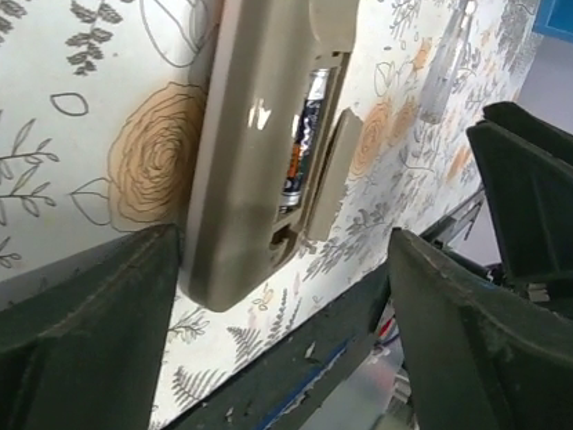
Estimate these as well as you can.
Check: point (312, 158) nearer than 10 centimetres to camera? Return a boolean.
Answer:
false
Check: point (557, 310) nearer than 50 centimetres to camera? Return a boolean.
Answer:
true
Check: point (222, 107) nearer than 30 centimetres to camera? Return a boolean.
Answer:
true
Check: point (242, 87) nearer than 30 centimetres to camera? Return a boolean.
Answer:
true
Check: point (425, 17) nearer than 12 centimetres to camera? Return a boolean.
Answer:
false
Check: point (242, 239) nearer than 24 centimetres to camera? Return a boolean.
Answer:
true
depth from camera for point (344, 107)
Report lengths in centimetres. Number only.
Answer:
21.8
